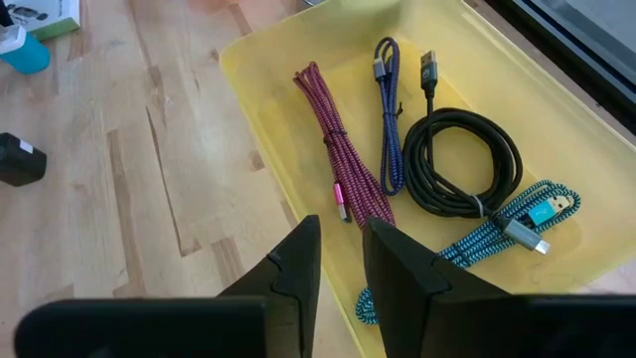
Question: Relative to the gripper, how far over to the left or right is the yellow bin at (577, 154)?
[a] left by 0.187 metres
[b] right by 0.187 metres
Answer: [b]

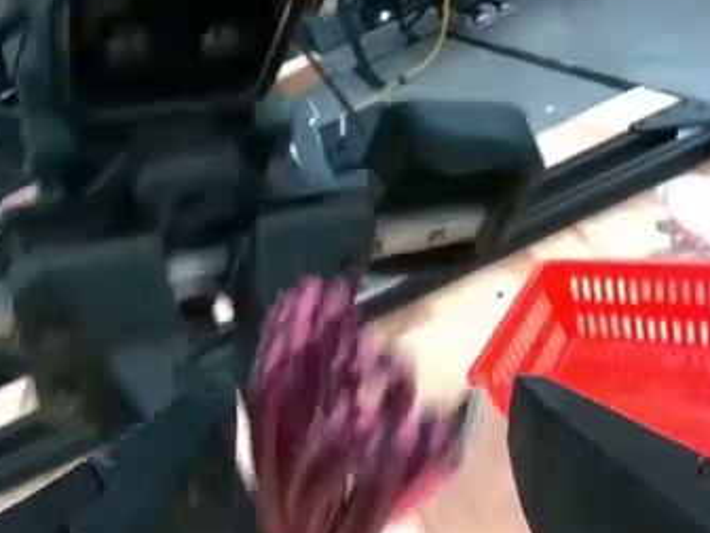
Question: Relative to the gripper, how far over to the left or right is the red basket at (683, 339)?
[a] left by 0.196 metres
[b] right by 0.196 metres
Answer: [b]

